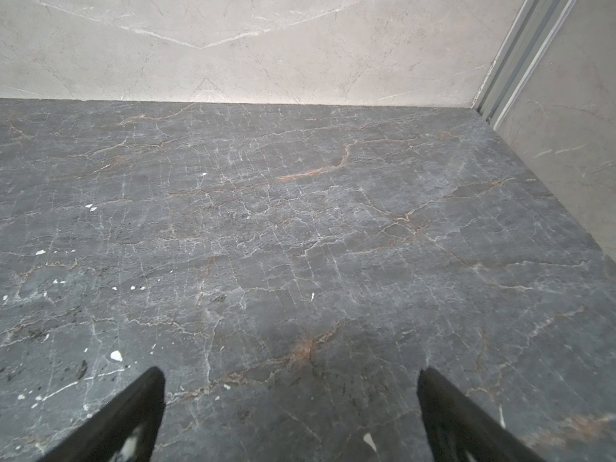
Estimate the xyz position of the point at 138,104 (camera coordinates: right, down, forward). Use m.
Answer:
(-0.243, -0.169, 0.360)

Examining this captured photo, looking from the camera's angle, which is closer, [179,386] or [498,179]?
[179,386]

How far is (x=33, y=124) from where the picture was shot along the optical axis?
0.314 m

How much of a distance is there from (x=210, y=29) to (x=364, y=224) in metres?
0.321

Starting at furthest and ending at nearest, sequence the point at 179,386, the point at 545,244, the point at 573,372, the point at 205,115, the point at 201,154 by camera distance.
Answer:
the point at 205,115
the point at 201,154
the point at 545,244
the point at 573,372
the point at 179,386

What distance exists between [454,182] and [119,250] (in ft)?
1.095

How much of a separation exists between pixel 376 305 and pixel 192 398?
13.3 centimetres

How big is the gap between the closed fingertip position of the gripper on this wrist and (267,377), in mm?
76

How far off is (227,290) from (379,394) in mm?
121

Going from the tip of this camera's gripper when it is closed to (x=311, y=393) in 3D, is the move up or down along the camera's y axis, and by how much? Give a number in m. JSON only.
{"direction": "down", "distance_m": 0.041}

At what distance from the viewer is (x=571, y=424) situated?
6.25 inches

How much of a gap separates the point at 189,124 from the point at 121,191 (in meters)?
0.129

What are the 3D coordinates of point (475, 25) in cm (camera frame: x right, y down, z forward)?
(21.9, -25.2, 35.2)

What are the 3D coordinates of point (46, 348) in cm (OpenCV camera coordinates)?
(-17.0, 7.1, 15.9)

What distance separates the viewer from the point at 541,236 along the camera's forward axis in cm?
25.0

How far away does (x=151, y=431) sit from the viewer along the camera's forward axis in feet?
0.272

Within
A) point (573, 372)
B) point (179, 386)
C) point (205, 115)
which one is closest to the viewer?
point (179, 386)

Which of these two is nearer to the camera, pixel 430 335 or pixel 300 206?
pixel 430 335

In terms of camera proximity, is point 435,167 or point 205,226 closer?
point 205,226

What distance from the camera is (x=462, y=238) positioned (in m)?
0.242

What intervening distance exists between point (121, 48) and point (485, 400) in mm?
531

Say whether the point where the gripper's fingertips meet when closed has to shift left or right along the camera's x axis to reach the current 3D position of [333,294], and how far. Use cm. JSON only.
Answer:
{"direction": "right", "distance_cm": 2.3}

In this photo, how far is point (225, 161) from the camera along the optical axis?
291 millimetres

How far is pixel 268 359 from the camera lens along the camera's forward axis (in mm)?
166

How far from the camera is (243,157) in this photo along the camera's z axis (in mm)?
297

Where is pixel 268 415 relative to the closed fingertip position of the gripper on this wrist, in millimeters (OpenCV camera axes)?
(-19, 48, 53)

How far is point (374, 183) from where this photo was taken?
282 millimetres
